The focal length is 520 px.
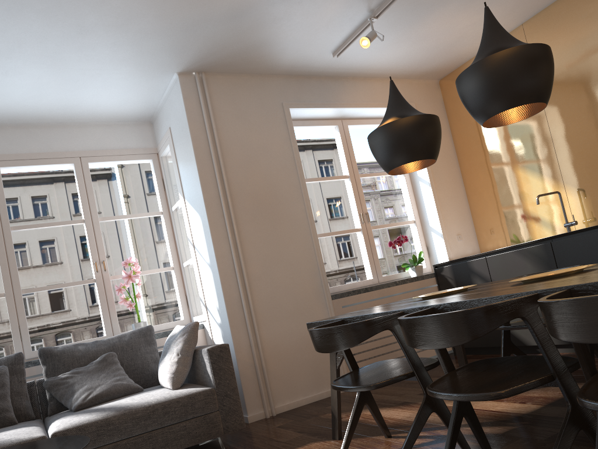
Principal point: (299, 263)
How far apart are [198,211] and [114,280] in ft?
177

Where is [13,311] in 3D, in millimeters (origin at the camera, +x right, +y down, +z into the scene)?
(-2287, 383, 4132)

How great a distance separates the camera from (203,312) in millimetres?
4440

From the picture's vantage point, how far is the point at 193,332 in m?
3.43

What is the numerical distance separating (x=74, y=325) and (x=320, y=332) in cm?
5641

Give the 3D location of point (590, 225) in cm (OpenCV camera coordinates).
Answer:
(243, -31, 431)

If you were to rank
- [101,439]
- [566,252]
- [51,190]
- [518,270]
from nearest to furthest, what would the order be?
[101,439] < [566,252] < [518,270] < [51,190]

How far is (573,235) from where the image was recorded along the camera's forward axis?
3735 millimetres

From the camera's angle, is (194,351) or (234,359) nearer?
(194,351)

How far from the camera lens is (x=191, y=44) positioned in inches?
147

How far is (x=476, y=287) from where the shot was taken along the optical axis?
2.79 meters

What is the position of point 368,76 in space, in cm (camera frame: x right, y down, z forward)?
(67, -180, 497)

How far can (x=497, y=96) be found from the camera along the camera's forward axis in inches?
85.7

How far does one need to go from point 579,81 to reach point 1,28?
4223 millimetres

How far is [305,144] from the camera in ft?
176

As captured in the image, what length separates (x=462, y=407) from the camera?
6.89 ft

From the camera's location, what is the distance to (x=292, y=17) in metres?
3.67

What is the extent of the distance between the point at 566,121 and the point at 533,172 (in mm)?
516

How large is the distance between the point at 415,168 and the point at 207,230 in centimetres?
177

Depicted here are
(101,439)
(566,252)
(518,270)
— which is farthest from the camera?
(518,270)

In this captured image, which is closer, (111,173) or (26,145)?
(26,145)

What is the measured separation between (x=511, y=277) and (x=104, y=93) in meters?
3.63
